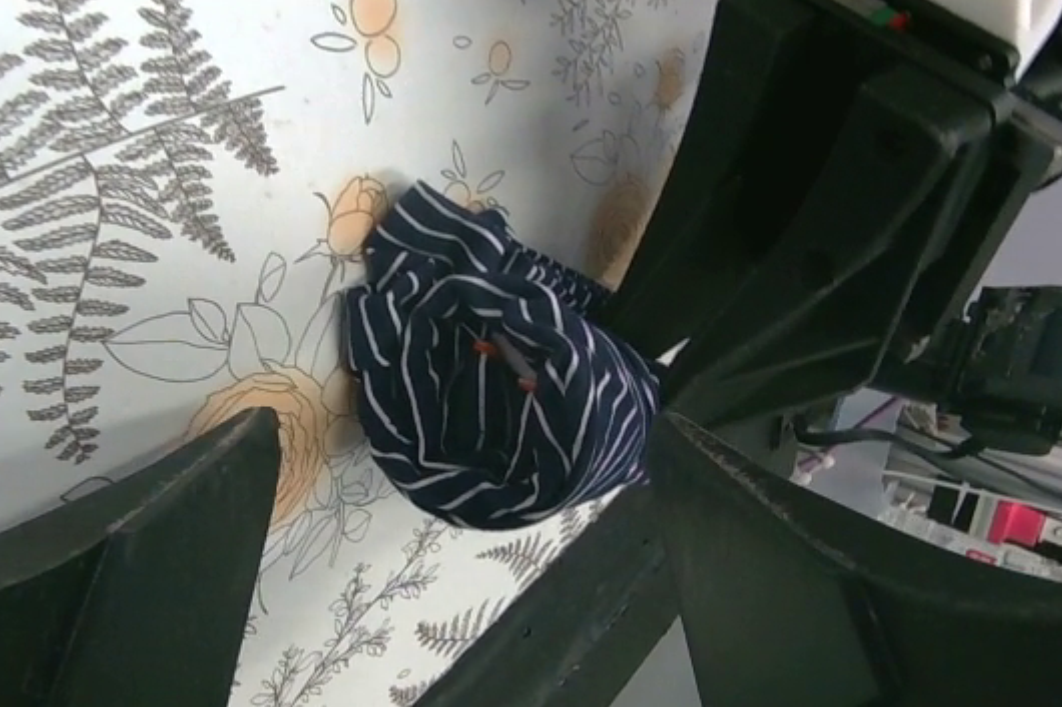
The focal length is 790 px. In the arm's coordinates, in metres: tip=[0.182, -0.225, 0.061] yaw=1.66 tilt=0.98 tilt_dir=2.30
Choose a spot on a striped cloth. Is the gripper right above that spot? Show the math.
Striped cloth: at (505, 411)
Spot straight below the gripper: (312, 370)
Gap right in the image ≈ 0.027 m
Gap up in the image ≈ -0.010 m
Image right, in the arm's axes = (cos(yaw), sin(yaw)) = (cos(1.66), sin(1.66)) = (-0.089, 0.996)
Image up, in the arm's axes = (-sin(yaw), cos(yaw)) = (-0.996, -0.089)
Move = gap right × image right + gap up × image up = 0.027 × (-0.089, 0.996) + (-0.010) × (-0.996, -0.089) = (0.008, 0.028) m
Target = tip + move = (0.182, -0.225) + (0.008, 0.028) = (0.190, -0.197) m
Length of the move = √(0.008² + 0.028²) = 0.029 m
Lined up (within 0.02 m)? 0.029 ≥ 0.02, so no
